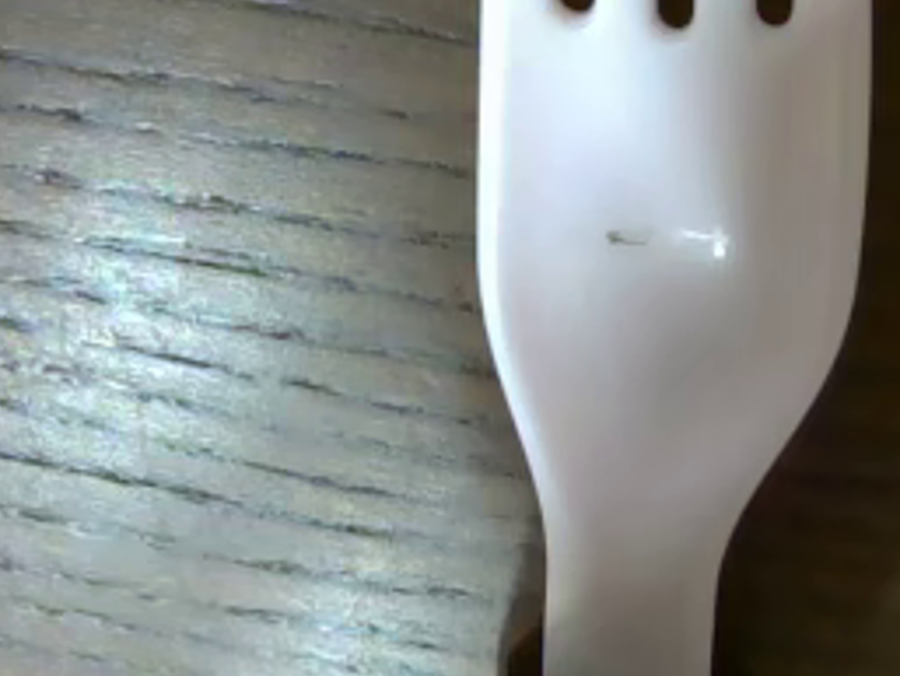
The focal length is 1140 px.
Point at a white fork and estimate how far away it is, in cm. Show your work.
Location: (674, 134)
Endpoints: (499, 360), (831, 360)
Size in pixels = 831 - 499 = 332 px
True size ≈ 2.3 cm
Depth = focal length · true size / size in pixels = 1140 · 2.3 / 332 = 7.9 cm
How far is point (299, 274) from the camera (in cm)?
8.4
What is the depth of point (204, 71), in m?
0.078
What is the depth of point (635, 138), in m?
0.075
